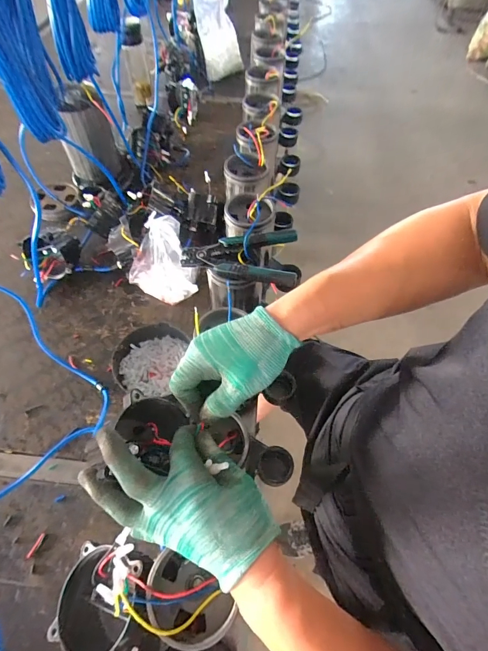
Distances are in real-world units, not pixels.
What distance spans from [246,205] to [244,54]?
1036 mm

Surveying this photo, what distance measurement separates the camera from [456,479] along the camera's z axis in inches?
8.61

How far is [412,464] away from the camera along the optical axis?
0.262 metres

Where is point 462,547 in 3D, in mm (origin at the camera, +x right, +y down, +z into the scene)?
(134, 136, 202)

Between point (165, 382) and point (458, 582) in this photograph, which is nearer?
point (458, 582)

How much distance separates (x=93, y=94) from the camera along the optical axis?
2.392 ft

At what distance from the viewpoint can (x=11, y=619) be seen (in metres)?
0.433

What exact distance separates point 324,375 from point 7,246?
0.759 m

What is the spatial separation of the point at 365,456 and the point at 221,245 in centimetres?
36.3

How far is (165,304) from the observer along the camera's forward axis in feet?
2.327

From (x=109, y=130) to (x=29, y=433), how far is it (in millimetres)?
660

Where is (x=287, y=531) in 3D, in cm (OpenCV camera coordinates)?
(14.9, 70.9, 112.9)

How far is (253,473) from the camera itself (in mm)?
506

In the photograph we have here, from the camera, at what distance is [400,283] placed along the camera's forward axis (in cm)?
34.3

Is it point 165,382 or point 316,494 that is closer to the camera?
point 316,494

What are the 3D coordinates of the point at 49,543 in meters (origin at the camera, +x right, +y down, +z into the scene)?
(-0.285, 0.321, 0.483)

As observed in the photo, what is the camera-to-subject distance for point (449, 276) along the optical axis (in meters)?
0.344

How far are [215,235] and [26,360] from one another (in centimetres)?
45.3

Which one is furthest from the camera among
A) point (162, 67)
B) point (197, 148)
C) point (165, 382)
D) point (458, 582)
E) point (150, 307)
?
point (162, 67)

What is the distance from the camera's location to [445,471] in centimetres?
23.0

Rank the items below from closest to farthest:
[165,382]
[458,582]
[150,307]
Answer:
[458,582], [165,382], [150,307]

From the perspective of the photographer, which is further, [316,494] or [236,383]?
[316,494]

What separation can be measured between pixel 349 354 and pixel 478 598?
0.470 m
